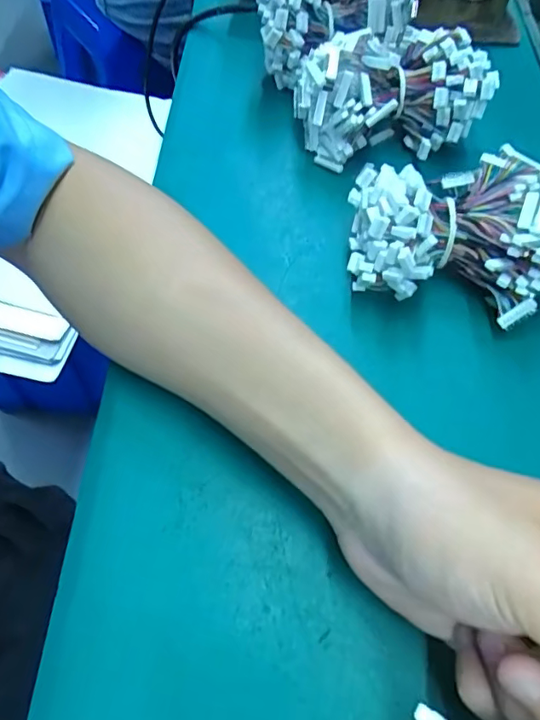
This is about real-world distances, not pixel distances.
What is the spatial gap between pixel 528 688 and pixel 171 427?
0.596ft

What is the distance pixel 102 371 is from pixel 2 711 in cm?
67.6

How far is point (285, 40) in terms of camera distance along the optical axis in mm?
378

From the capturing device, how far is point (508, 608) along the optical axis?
0.495 feet

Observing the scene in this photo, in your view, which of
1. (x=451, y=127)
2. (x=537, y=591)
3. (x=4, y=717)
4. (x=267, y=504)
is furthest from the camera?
(x=451, y=127)

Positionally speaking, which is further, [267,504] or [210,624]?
[267,504]

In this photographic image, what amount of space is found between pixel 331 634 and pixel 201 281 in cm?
16.5

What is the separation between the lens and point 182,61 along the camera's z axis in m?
0.487

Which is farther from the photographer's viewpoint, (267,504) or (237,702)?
(267,504)

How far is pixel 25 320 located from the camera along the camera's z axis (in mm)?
728

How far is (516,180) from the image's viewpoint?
30.0 centimetres

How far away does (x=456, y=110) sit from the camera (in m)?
0.346

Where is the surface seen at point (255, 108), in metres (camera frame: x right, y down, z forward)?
(-0.012, -0.203, 0.423)

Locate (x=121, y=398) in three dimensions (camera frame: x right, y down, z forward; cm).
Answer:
(-7.9, 2.0, 27.7)

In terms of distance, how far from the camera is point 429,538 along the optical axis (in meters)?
0.167

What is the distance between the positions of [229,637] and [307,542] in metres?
0.052

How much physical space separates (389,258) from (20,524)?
0.961 feet

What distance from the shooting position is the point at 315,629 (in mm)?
227

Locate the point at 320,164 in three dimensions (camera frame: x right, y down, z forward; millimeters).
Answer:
(36, -140, 376)

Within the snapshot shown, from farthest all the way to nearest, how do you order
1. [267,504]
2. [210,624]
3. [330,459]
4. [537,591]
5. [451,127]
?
[451,127]
[267,504]
[210,624]
[330,459]
[537,591]

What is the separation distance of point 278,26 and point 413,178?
0.176 meters

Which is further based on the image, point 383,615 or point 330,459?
point 383,615

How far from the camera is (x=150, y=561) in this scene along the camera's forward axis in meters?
0.238
